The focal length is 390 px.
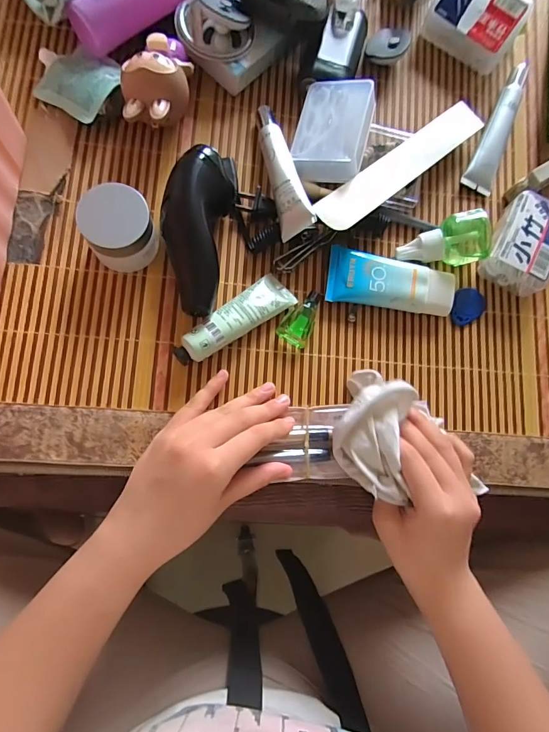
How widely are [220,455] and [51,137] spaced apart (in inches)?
12.35

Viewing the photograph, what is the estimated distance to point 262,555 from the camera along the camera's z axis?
2.254ft

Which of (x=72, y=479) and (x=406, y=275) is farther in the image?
(x=406, y=275)

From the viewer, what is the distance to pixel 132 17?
34.4cm

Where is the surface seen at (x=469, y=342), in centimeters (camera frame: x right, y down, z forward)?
(18.1, -2.1, 36.9)

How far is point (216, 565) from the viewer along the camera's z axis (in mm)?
868

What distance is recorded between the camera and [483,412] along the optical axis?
1.171 feet

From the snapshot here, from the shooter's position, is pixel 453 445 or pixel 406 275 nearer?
pixel 453 445

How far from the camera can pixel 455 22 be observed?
386 millimetres

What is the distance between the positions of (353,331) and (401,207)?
0.439 feet

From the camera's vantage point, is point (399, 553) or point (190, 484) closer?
point (190, 484)

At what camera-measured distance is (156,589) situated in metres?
0.82

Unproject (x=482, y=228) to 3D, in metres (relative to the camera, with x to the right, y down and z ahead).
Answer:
(0.182, -0.120, 0.351)

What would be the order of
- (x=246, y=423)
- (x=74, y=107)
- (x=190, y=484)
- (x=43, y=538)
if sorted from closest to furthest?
(x=190, y=484) < (x=246, y=423) < (x=74, y=107) < (x=43, y=538)

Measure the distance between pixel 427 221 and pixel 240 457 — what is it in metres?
0.29

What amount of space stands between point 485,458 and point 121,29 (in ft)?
1.59

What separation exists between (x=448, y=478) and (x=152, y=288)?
0.28 metres

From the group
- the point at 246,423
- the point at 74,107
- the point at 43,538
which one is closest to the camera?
the point at 246,423

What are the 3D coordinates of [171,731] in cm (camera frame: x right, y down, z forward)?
(-6.5, 23.1, 24.2)

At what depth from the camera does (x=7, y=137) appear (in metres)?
0.32

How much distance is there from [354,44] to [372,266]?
21.6cm

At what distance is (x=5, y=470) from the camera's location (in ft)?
0.96

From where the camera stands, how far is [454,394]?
359mm
